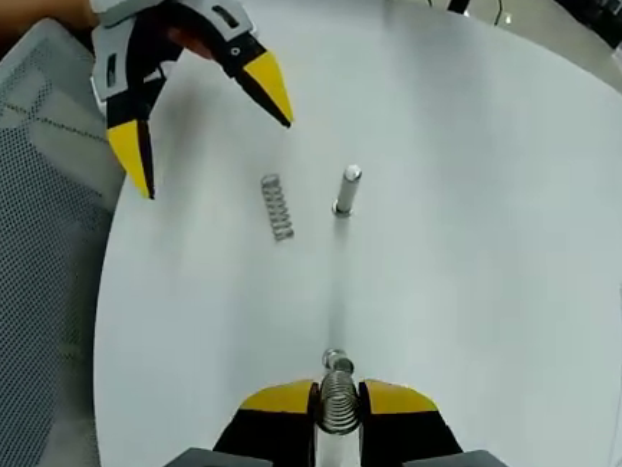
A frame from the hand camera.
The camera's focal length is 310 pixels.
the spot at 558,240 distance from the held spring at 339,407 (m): 0.284
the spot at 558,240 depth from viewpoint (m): 0.238
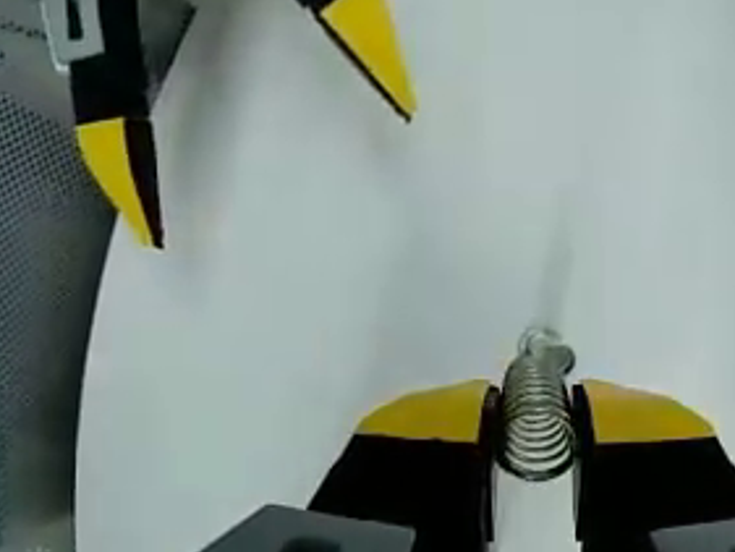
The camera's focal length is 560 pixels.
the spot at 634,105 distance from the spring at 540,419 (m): 0.166
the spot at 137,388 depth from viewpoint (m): 0.251
